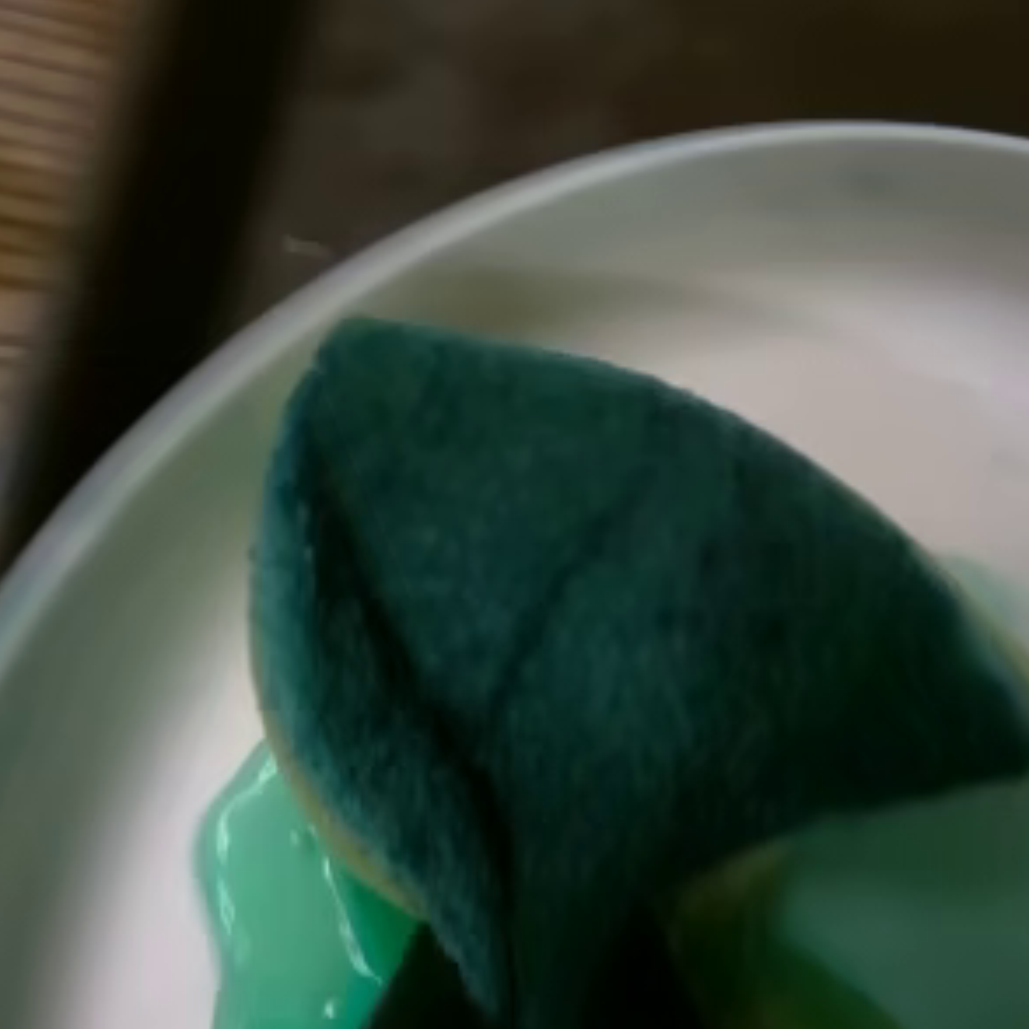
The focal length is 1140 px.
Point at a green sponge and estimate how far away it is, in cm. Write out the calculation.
Position in the image: (624, 656)
Edges: (320, 355), (757, 842)
Apparent size = sqrt((757 - 320)**2 + (842 - 355)**2) = 654 px
True size ~ 5.7 cm
Distance = focal length * true size / apparent size = 1140 * 5.7 / 654 = 9.9 cm
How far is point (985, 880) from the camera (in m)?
0.119
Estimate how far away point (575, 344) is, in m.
0.114
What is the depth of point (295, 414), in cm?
10.1
